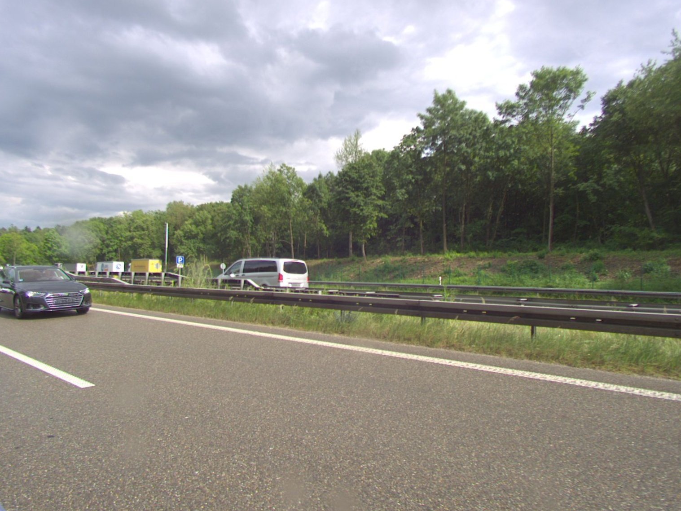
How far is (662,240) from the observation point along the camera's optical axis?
1625 inches

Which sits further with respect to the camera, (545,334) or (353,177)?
(353,177)

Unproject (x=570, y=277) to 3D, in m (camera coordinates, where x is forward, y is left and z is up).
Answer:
(30.82, -15.40, -1.46)

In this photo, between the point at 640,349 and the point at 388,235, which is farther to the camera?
the point at 388,235

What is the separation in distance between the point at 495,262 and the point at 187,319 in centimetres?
3123

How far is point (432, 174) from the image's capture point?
49.4 meters

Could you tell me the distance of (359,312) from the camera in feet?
30.5

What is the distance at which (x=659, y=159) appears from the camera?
45.8 metres

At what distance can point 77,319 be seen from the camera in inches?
470

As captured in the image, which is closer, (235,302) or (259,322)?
(259,322)

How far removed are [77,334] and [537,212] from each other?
65.5 m

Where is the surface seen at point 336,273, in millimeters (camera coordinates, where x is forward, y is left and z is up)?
(16687, 138, -663)

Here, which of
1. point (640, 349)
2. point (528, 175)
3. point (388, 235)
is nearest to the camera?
point (640, 349)

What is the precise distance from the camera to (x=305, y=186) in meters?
60.7

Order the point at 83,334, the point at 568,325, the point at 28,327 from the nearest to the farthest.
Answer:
the point at 568,325 → the point at 83,334 → the point at 28,327

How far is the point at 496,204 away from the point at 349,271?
4592 centimetres

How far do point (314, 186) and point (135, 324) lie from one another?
6099 centimetres

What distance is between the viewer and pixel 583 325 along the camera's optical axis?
21.8 feet

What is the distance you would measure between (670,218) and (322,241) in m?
46.2

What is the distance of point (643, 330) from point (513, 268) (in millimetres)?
30155

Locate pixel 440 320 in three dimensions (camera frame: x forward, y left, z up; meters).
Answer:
(8.89, -1.95, -1.24)

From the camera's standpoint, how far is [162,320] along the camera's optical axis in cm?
1151

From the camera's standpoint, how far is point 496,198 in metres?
60.5
